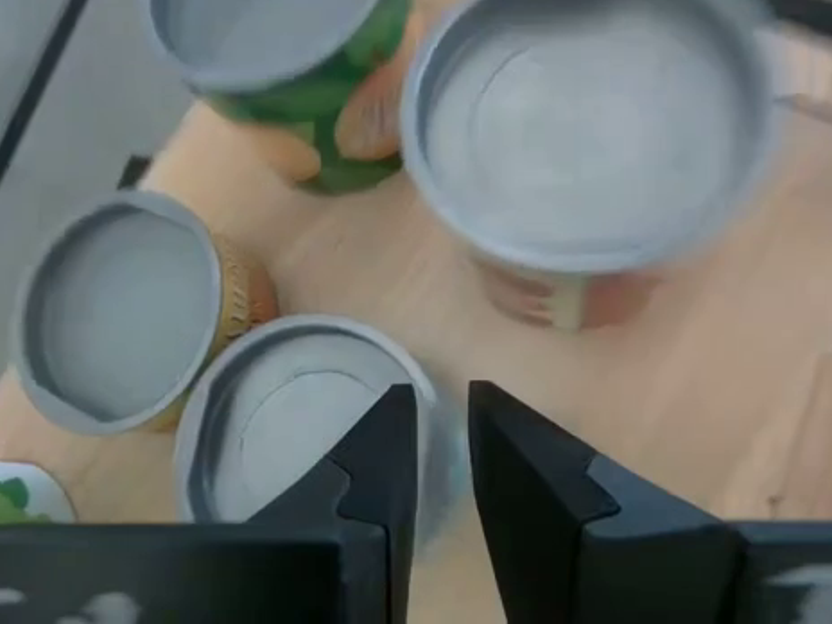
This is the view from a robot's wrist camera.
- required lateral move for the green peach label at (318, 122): left
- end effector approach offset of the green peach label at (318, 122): 48 mm
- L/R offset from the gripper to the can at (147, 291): 70 mm left
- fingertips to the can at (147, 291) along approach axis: 42 mm
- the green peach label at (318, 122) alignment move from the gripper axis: 26 mm left, then 50 mm up
